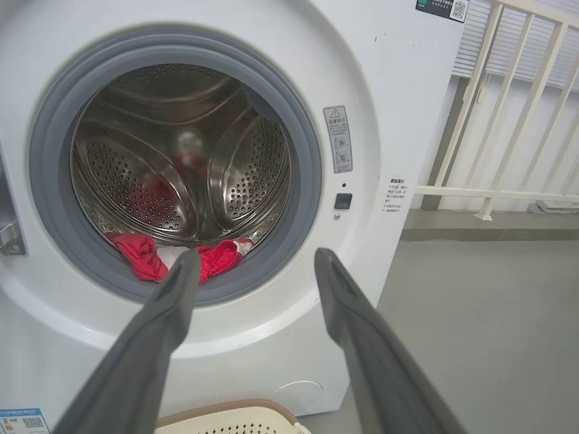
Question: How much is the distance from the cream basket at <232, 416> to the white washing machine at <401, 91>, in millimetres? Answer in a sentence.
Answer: Measured point to point, the cream basket at <232, 416> and the white washing machine at <401, 91> are 520 mm apart.

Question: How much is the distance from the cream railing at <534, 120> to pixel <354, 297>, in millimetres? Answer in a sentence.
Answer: Measured point to point, the cream railing at <534, 120> and pixel <354, 297> are 1976 mm apart.

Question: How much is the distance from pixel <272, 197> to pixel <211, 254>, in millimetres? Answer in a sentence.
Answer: Measured point to point, pixel <272, 197> and pixel <211, 254> are 326 mm apart.

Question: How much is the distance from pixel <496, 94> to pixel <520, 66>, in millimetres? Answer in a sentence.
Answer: Measured point to point, pixel <496, 94> and pixel <520, 66> are 140 mm apart.

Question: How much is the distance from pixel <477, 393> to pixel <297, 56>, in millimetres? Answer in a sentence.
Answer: Measured point to point, pixel <477, 393> and pixel <297, 56> are 848 mm apart.

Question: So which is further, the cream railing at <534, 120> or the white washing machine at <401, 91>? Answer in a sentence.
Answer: Between the cream railing at <534, 120> and the white washing machine at <401, 91>, the more distant from the lens is the cream railing.

